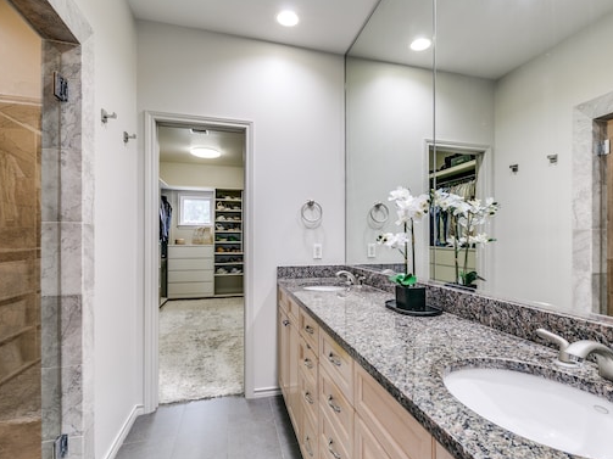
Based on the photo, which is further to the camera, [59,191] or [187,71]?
[187,71]

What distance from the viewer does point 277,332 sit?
2556 millimetres

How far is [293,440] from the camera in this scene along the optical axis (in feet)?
6.46

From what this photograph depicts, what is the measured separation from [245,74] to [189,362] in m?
2.57

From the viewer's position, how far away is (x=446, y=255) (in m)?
1.64

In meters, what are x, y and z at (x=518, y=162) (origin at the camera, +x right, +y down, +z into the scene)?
(0.89, -0.28, 1.33)

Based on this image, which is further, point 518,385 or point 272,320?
point 272,320

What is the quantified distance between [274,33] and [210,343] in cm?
307

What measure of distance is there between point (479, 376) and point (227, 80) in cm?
248

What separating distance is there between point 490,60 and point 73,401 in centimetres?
241

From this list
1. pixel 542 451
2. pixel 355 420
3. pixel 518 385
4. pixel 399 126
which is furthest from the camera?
pixel 399 126

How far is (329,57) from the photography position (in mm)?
2731

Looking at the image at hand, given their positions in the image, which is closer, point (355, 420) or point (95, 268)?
point (355, 420)

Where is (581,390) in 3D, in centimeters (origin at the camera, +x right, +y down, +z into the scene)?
(64, 37, 71)

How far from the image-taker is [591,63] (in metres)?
1.02

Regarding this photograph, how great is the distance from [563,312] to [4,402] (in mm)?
2827

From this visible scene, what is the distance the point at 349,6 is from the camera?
7.23ft

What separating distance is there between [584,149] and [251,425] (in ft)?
7.41

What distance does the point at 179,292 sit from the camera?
6.21 metres

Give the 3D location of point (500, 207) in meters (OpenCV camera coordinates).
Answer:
(0.84, -0.09, 1.36)

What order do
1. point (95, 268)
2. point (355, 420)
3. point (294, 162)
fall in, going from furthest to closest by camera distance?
point (294, 162)
point (95, 268)
point (355, 420)

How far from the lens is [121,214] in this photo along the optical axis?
2052 mm

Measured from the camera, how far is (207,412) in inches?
90.8
